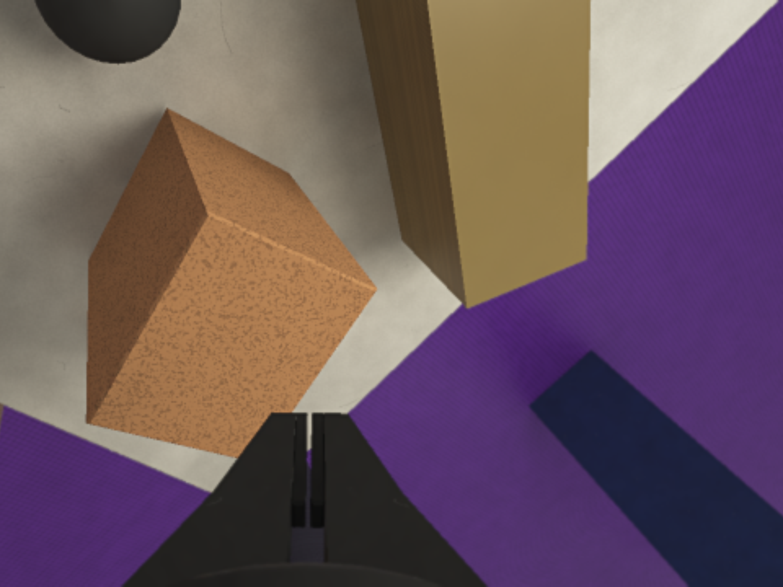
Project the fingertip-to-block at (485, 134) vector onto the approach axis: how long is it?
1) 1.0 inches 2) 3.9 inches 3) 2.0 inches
2
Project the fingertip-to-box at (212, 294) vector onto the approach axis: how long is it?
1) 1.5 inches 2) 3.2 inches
1
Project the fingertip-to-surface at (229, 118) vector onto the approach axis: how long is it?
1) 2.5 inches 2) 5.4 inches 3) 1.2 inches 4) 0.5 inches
2
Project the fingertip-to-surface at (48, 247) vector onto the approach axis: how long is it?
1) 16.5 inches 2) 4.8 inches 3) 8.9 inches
2
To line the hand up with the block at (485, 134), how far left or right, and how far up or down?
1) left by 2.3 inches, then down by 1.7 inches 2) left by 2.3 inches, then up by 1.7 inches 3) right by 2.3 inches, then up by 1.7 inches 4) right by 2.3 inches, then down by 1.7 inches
3
